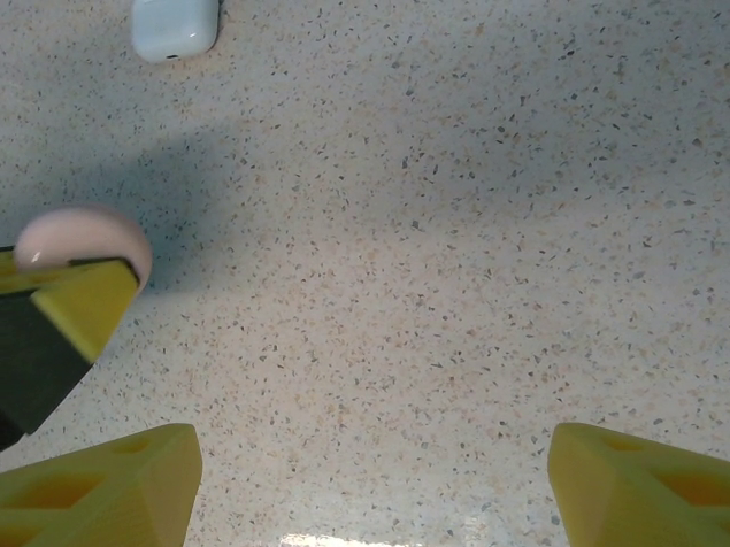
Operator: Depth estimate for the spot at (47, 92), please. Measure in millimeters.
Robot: 335 millimeters
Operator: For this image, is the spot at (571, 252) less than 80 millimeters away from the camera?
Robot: no
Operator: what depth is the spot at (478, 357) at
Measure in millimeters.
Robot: 205 millimeters
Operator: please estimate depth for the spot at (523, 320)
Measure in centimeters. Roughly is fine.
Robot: 20 centimeters
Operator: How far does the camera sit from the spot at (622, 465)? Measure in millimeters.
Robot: 69 millimeters
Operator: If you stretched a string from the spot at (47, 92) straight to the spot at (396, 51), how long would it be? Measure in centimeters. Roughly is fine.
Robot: 27 centimeters
